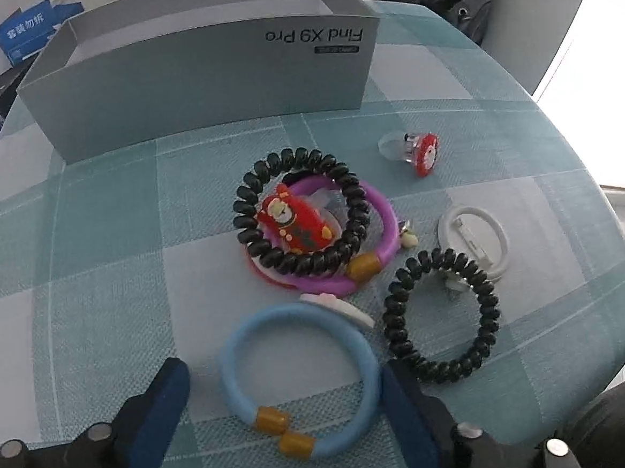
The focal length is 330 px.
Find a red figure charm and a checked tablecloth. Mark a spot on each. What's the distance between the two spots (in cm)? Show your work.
Red figure charm: pixel (294, 224), depth ≈ 11.5 cm
Checked tablecloth: pixel (96, 240), depth ≈ 13.9 cm
Difference across the image ≈ 9.3 cm
Depth difference = 13.9 - 11.5 = 2.4 cm
Distance = √(difference across the image² + depth difference²) = √(9.3² + 2.4²) = 9.6 cm
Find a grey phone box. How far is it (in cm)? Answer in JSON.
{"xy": [197, 80], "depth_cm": 13.4}
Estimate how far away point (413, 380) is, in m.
0.099
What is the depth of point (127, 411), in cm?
8.1
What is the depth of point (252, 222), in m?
0.116
